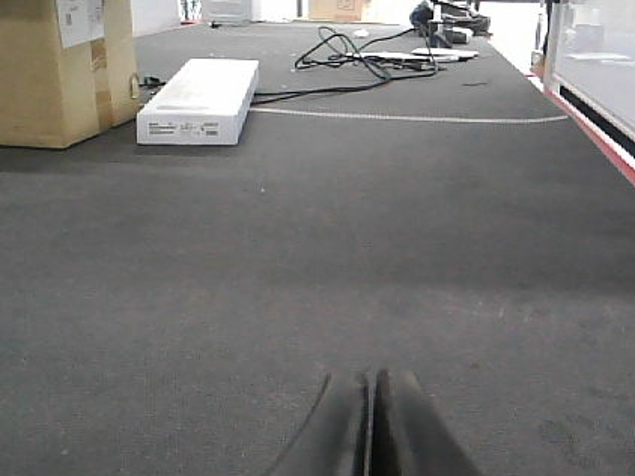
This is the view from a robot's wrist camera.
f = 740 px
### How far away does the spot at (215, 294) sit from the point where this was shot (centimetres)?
59.9

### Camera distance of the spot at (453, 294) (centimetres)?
59.8

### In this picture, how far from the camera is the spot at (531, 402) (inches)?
17.6

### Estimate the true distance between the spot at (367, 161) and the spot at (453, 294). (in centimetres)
43.0

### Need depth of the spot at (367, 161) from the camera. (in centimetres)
99.9

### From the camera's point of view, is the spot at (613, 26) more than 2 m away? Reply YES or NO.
NO

